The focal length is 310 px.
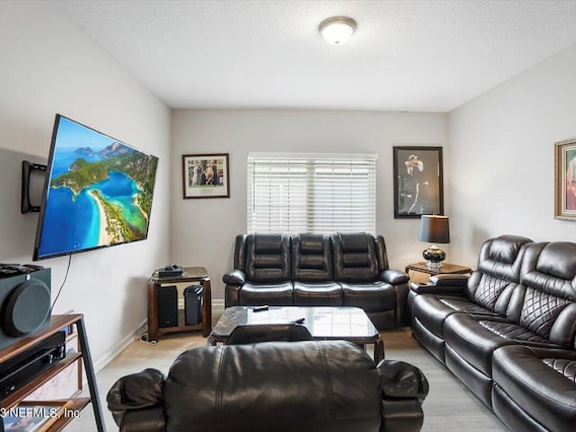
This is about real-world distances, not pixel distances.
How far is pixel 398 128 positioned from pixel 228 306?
10.8ft

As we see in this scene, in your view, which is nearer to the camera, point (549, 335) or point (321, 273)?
point (549, 335)

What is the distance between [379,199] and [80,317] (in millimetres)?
3725

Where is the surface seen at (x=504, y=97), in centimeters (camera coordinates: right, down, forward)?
(234, -127, 334)

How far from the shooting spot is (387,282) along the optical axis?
141 inches

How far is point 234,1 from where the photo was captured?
206 centimetres

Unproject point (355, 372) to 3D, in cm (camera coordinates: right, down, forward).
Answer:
(16, 38, 76)

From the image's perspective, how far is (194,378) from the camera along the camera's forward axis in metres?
0.74

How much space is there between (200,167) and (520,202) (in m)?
3.81

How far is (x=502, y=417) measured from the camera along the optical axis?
6.16ft

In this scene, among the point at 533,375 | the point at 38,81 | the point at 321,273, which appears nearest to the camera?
the point at 533,375

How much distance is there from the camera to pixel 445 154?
175 inches

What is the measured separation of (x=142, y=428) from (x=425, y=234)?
3742mm

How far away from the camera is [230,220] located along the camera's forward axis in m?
4.37

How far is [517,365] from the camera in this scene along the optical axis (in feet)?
5.77

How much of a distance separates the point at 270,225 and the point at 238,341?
10.7ft

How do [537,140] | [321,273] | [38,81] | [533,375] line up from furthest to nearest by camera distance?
1. [321,273]
2. [537,140]
3. [38,81]
4. [533,375]

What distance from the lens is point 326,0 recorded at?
2.05 metres

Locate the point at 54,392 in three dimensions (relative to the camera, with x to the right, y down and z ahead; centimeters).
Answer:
(-150, 114, 203)

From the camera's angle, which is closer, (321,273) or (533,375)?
(533,375)

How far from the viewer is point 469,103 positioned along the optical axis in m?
3.97

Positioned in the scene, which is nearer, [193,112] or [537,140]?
[537,140]

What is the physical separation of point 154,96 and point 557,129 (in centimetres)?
418
